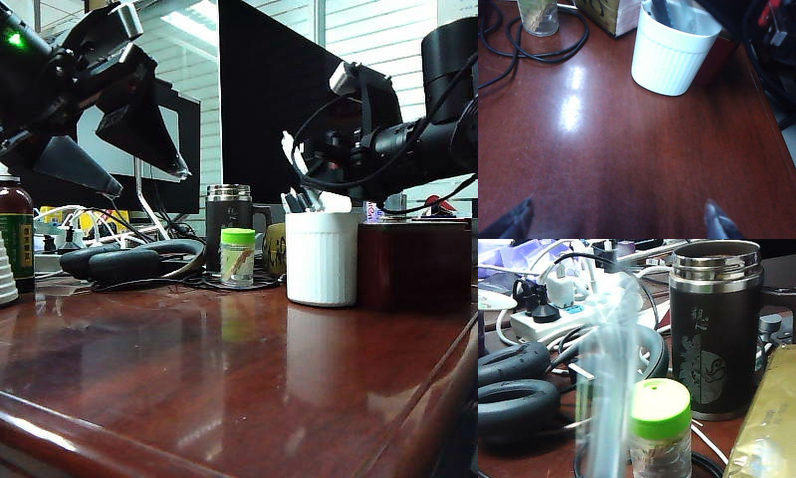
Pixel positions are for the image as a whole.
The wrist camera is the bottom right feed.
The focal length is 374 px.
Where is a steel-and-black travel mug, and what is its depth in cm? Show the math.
Pixel: (717, 329)
Edges: (725, 240), (732, 418)
Size in the image = sqrt((732 - 725)**2 + (418 - 240)**2) = 178 px
Physical size ~ 16.2 cm
Distance from the camera = focal length * physical size / size in the image = 374 * 16.2 / 178 = 34.0 cm
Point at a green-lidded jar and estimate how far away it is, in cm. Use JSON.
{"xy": [662, 437], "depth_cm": 25.4}
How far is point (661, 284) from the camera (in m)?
0.765
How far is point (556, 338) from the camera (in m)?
0.539
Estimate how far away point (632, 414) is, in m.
0.256
